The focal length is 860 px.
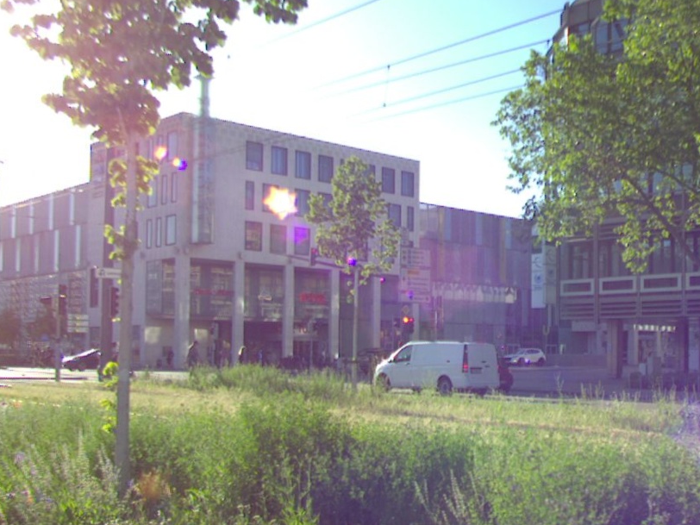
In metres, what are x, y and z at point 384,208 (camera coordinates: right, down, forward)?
(0.90, -1.33, 22.01)

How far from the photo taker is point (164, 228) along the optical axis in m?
77.0

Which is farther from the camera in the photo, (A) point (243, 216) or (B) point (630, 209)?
(A) point (243, 216)

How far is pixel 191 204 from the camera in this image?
75.7 metres

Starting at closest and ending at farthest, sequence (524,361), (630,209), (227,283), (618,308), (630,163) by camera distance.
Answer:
(630,163) → (630,209) → (618,308) → (524,361) → (227,283)

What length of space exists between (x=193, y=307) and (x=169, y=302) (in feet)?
7.44

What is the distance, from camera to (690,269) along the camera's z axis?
4107 centimetres

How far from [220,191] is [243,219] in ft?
10.2

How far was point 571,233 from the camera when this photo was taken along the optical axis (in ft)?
124

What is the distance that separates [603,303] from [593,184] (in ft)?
43.2

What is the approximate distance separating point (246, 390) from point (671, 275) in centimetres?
3374

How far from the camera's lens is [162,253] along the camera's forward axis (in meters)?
76.7

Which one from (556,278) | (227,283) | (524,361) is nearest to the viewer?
(556,278)

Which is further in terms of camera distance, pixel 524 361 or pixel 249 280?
pixel 249 280

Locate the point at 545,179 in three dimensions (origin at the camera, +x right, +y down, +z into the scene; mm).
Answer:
(9019, -3702, 39010)

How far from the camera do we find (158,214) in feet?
255

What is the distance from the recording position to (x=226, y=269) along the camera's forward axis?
78.9 m

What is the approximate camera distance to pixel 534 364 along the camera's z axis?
249 ft

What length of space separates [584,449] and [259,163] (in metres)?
71.4

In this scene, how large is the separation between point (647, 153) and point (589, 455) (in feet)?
103

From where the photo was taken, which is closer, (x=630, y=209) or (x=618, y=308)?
(x=630, y=209)

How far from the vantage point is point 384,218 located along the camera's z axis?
21.9 m

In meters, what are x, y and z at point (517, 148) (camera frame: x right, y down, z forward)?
(7.30, -4.79, 37.08)
